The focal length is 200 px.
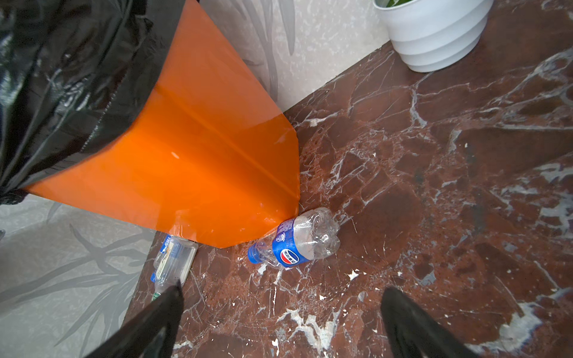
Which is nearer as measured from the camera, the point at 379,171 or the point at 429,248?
the point at 429,248

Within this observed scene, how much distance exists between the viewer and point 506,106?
0.228 metres

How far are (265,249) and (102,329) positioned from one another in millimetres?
685

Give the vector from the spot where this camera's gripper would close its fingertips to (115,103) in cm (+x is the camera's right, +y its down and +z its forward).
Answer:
(-13.0, -10.9, 6.7)

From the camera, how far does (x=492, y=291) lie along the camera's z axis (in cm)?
17.4

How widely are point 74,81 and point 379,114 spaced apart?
0.370 metres

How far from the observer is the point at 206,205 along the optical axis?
279 millimetres

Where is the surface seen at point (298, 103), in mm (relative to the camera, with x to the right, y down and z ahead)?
(48, -184, 513)

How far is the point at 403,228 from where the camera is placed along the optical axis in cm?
23.8

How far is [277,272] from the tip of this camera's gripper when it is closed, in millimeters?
244

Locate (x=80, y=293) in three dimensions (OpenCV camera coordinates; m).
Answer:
(-0.594, 0.315, 0.599)

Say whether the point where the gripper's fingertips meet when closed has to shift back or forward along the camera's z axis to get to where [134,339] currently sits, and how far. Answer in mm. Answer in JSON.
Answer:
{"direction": "back", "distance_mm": 30}

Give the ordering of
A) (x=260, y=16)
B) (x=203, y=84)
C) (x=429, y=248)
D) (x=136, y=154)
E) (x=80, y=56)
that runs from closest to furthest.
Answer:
(x=80, y=56) < (x=136, y=154) < (x=429, y=248) < (x=203, y=84) < (x=260, y=16)

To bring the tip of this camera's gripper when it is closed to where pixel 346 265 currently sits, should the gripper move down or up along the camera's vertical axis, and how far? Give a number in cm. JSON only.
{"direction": "down", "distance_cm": 5.2}

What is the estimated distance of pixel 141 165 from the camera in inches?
8.11

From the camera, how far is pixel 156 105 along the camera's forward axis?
18.5 cm

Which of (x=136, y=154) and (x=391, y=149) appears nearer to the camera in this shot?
(x=136, y=154)

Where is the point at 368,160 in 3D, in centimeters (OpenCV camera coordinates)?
(13.8, -2.9, 30.9)

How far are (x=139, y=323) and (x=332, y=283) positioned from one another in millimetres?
238

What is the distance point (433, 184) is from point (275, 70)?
40.5 cm

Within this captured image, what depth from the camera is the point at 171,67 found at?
204 mm

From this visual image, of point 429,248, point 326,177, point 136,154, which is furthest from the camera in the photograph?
point 326,177

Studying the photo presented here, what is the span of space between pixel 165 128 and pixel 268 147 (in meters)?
0.160

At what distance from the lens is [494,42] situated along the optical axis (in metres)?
0.268

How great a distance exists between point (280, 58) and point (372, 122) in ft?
0.870

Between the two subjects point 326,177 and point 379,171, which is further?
point 326,177

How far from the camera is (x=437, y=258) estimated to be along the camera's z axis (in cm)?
20.6
